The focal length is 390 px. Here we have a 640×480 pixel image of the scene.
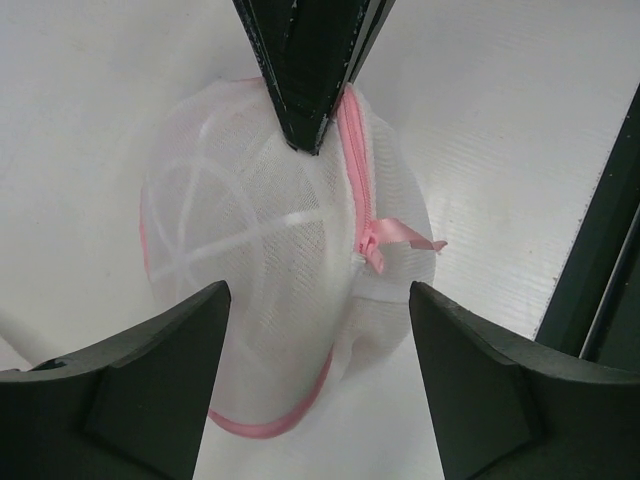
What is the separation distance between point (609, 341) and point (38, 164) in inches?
18.01

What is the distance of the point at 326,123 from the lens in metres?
0.140

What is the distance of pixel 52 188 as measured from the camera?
1.076 ft

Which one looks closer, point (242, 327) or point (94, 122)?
point (242, 327)

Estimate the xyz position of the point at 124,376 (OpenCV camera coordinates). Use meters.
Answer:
(-0.037, 0.024, 0.073)

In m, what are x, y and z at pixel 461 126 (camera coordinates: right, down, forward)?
(0.103, -0.089, 0.289)

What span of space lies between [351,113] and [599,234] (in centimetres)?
22.1

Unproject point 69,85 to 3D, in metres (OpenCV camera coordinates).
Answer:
(-0.224, -0.143, 0.344)

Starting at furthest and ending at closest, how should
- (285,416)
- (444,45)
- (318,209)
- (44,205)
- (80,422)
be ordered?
1. (44,205)
2. (444,45)
3. (285,416)
4. (318,209)
5. (80,422)

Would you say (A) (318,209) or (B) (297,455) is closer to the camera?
(A) (318,209)

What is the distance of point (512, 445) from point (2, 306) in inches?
15.07

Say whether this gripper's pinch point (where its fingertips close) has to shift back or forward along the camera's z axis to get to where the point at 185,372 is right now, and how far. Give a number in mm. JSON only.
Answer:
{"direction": "back", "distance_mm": 46}

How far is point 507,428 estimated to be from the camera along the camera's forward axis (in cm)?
7.2

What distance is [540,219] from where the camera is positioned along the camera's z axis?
271 mm

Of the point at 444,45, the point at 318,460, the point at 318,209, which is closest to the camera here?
the point at 318,209

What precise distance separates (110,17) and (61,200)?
0.172m

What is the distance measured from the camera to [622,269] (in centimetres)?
25.9

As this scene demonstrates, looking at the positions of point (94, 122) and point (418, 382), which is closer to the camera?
point (418, 382)

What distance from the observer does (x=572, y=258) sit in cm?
26.5

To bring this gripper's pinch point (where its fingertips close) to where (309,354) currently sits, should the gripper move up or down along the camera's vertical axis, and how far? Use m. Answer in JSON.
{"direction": "down", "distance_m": 0.025}

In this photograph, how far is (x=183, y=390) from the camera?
0.338 feet

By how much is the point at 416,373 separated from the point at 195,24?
1.101 feet

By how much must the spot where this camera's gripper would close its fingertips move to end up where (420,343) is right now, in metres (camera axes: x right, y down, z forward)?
(0.036, 0.017, -0.014)

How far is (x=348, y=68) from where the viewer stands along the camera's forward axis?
131 millimetres

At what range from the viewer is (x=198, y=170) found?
0.162m

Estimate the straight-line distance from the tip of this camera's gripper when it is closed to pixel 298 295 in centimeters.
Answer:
0.8
